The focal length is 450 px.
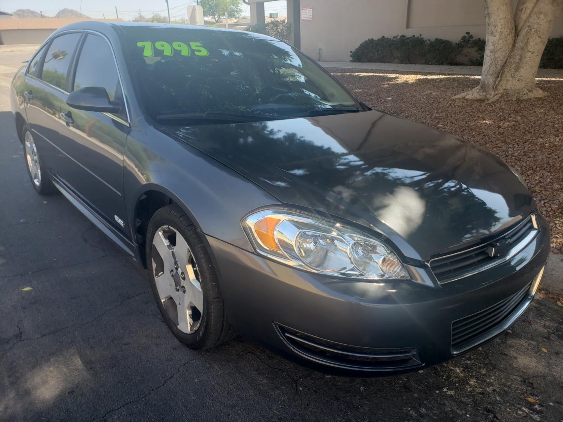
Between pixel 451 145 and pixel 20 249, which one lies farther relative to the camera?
pixel 20 249

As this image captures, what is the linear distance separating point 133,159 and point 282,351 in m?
1.44

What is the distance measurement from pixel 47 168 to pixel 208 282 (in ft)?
10.1

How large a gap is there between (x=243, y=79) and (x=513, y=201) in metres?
1.98

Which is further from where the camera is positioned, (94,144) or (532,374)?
(94,144)

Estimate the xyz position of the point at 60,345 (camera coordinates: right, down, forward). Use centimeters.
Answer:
(-129, 78, 263)

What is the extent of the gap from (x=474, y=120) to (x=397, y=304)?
241 inches

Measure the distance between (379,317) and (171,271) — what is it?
127cm

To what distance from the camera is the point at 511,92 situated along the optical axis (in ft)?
26.3

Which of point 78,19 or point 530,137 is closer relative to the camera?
point 530,137

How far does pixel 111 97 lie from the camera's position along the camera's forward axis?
3.02m

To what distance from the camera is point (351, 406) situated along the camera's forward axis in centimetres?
221

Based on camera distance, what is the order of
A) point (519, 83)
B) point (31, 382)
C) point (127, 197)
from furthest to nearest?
point (519, 83) → point (127, 197) → point (31, 382)

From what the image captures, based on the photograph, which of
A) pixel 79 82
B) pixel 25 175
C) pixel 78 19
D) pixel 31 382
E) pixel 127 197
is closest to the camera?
pixel 31 382

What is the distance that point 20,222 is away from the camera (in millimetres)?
4344

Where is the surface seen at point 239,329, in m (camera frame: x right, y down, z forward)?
(-0.20, 0.57, 2.19)

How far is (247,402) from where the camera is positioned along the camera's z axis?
223cm

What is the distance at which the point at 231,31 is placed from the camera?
3838 millimetres

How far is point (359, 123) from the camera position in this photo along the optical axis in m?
3.13

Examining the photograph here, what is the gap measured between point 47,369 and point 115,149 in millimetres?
1342

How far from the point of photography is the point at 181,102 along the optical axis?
2.93 metres

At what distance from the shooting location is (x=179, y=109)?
2.88 meters

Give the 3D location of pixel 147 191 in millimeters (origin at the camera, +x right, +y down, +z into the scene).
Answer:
(-775, -115, 2629)
